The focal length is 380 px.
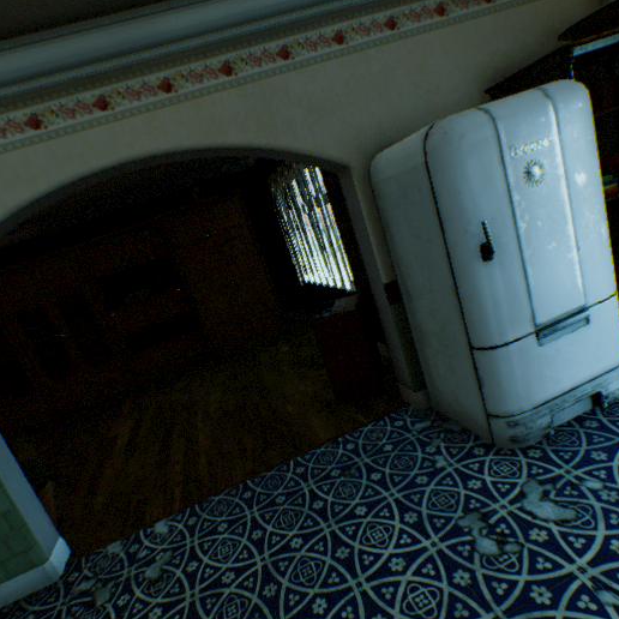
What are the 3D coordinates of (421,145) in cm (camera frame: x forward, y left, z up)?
(221, -61, 90)

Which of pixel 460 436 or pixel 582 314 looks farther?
pixel 460 436

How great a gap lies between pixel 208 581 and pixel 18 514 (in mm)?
1422

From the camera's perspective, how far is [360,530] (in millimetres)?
2234

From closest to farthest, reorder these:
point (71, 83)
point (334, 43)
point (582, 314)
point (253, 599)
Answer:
point (253, 599)
point (71, 83)
point (582, 314)
point (334, 43)

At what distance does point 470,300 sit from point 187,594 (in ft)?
7.84

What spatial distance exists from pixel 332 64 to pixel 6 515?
3.78 meters

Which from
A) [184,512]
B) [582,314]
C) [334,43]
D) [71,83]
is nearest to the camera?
[71,83]

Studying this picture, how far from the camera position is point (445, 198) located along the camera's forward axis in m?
2.20

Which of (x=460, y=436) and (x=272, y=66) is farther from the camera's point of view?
(x=460, y=436)

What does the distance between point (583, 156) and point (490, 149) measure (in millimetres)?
627

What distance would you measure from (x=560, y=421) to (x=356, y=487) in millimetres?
1409

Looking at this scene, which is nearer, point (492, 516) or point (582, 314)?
point (492, 516)

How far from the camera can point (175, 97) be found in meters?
2.43

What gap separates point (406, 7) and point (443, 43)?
363 mm

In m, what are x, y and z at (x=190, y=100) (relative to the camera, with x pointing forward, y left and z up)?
(2.45, 0.77, 1.33)

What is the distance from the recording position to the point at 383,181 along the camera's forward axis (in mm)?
2676

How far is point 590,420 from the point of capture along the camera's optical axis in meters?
2.57

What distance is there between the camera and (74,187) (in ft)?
8.03

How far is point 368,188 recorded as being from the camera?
2.88 metres

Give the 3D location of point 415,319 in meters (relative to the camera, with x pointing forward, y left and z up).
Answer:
(2.96, -0.79, -0.08)

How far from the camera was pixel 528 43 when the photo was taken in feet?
10.2

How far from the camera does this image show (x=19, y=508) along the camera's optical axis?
2466 mm
